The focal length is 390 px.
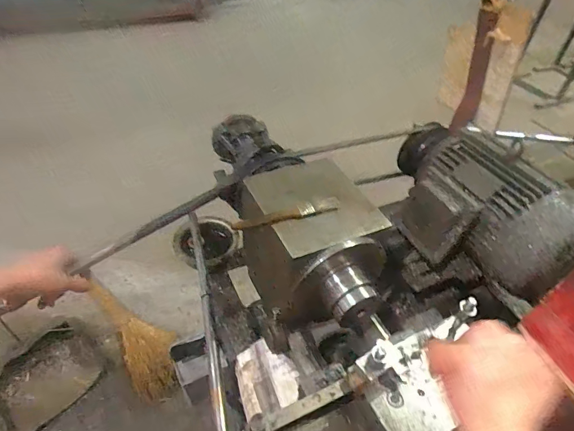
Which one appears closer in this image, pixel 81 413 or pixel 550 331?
pixel 550 331

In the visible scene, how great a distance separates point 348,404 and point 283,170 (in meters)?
0.346

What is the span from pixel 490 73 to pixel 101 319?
157.2 centimetres

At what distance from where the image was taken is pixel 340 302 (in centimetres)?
51.5

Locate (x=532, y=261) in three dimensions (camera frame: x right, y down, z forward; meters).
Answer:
(0.393, 0.074, 0.631)

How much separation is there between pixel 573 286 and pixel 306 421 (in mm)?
369

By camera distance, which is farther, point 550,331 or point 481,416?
point 550,331

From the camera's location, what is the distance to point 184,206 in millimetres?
671

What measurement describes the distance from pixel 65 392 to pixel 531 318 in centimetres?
143.4

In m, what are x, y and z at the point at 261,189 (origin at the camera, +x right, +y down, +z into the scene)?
(-0.038, -0.040, 0.595)

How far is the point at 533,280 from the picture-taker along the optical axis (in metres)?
0.650

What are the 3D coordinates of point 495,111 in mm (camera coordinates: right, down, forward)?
(510, -255, 965)

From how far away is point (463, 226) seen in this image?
67.6cm

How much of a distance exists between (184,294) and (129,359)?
367mm

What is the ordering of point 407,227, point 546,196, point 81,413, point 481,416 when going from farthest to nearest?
point 81,413 > point 407,227 > point 546,196 > point 481,416

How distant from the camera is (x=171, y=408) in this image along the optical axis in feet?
4.401

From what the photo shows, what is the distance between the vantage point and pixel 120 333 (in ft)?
4.962

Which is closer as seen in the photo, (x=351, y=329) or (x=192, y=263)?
(x=351, y=329)

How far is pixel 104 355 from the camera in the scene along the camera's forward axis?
57.50 inches

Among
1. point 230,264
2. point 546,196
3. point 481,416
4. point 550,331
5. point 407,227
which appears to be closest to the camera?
point 481,416

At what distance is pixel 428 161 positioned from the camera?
0.796 meters

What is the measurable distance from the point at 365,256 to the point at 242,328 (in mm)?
282

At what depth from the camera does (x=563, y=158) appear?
122.2 cm
